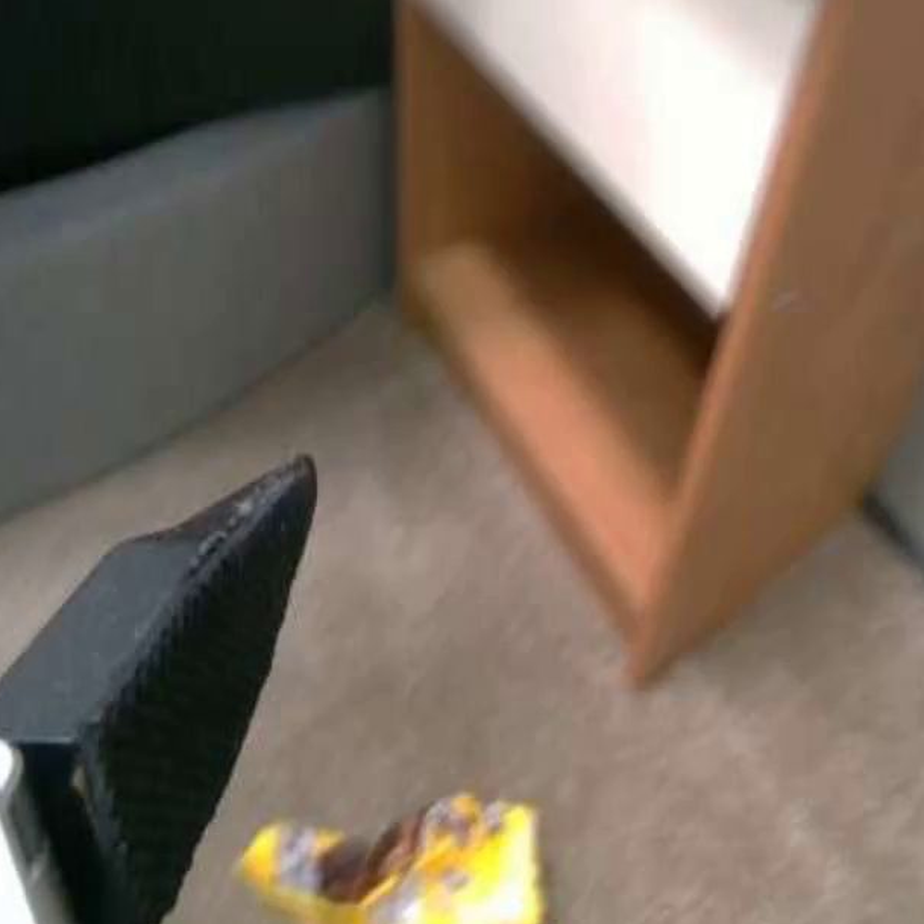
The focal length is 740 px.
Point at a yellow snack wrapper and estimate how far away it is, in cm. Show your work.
Position in the image: (448, 882)
Edge pixels: (270, 904), (538, 862)
Apparent span = √((538 − 270)² + (904 − 862)²) = 271 px
Actual span ≈ 16.9 cm
Depth = focal length × actual span ÷ apparent span = 740 × 16.9 ÷ 271 = 46.1 cm
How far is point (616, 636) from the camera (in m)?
0.63
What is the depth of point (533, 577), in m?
0.64
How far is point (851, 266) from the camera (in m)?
0.43
